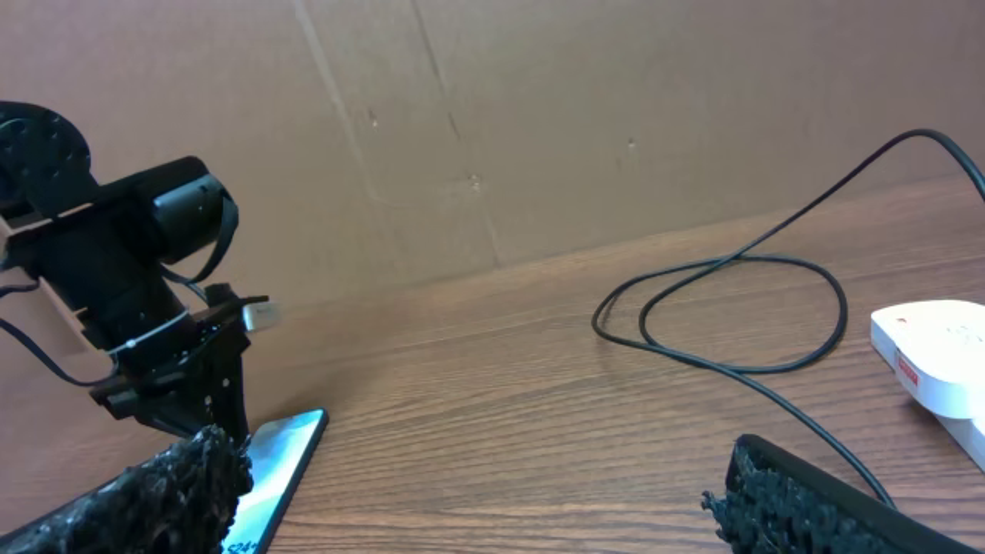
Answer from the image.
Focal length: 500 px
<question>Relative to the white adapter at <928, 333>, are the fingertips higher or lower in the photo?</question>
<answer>lower</answer>
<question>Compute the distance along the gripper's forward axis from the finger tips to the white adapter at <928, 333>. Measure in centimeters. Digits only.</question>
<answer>17.5</answer>
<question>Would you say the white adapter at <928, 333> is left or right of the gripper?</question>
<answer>right</answer>
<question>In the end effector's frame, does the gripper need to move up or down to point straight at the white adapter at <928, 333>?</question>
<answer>down</answer>
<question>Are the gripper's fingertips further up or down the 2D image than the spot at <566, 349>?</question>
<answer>down</answer>
